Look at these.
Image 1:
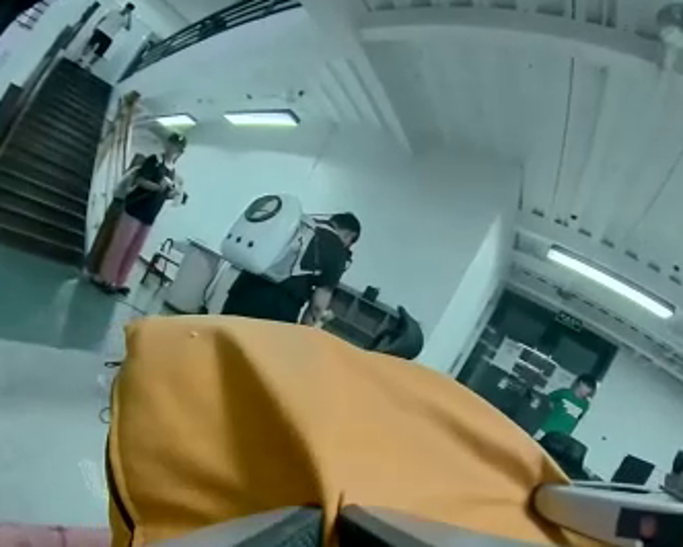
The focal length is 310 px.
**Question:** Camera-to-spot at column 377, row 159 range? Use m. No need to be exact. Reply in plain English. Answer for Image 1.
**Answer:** 3.0 meters.

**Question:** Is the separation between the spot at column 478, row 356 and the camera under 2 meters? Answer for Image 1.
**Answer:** no

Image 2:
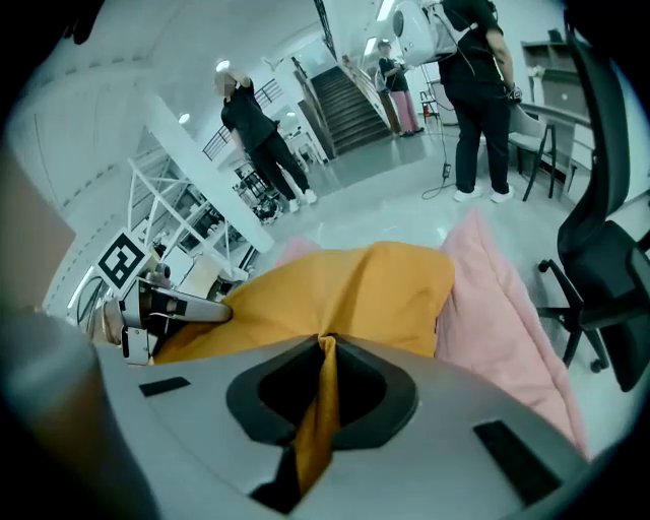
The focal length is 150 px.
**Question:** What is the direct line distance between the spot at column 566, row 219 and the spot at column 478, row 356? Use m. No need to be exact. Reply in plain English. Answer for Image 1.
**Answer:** Estimated: 2.4 meters.

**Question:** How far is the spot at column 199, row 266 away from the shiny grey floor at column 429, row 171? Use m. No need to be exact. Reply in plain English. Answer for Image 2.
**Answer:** I get 2.3 meters.

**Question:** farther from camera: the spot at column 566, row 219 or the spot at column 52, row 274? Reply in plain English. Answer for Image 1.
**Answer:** The spot at column 566, row 219 is more distant.

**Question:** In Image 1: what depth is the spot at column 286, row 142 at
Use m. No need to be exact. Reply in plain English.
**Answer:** Looks like 3.7 meters.

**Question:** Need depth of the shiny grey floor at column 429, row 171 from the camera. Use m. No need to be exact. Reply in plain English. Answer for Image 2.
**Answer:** About 1.2 meters from the camera.

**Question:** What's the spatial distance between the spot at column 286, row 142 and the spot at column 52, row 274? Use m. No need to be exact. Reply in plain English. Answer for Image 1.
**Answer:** About 2.8 meters apart.

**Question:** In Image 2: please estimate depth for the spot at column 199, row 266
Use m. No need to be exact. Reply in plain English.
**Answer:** Around 1.2 meters.

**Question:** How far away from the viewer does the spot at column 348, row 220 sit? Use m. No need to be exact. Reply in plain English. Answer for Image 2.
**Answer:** I'd say 1.5 meters.

